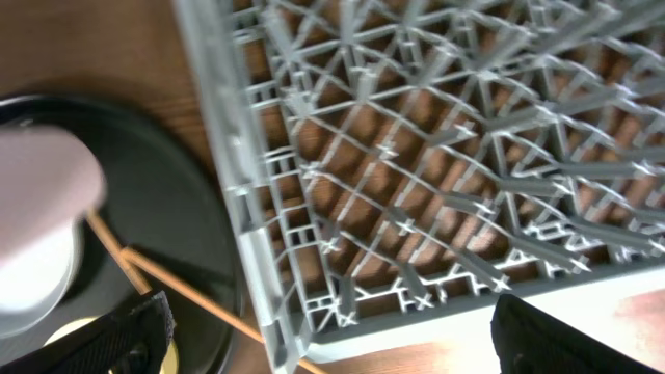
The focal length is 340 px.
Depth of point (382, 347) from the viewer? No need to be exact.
~30 centimetres
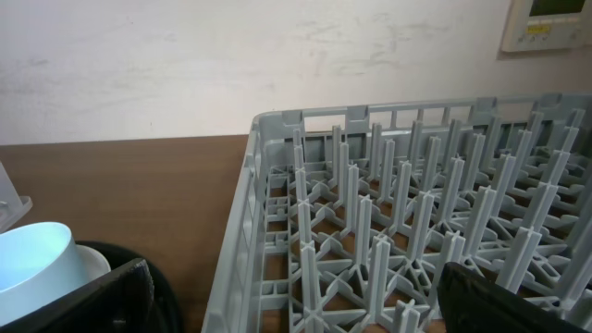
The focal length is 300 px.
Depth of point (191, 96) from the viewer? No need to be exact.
~60 centimetres
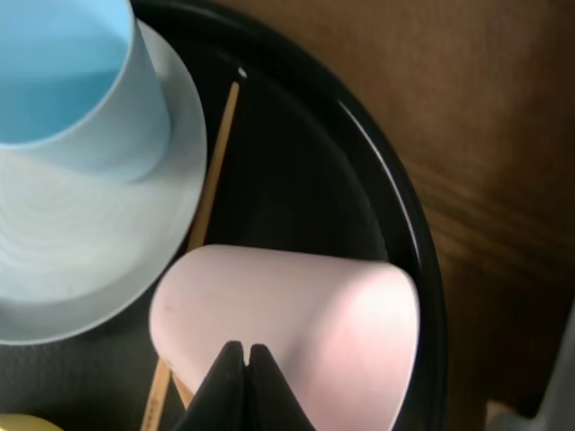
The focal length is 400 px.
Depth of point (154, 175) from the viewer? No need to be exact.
~21 centimetres
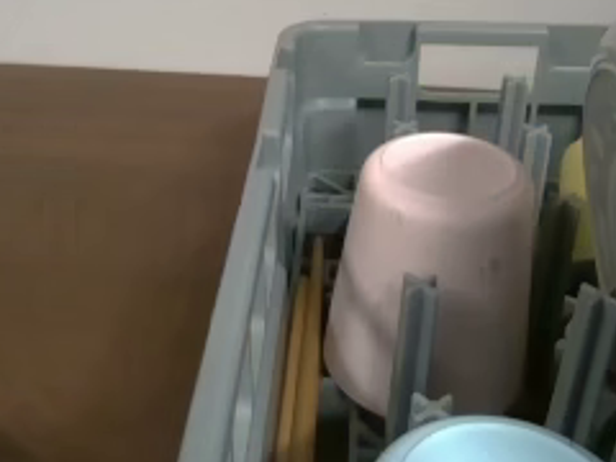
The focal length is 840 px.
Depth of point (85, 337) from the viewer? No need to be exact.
~38 centimetres
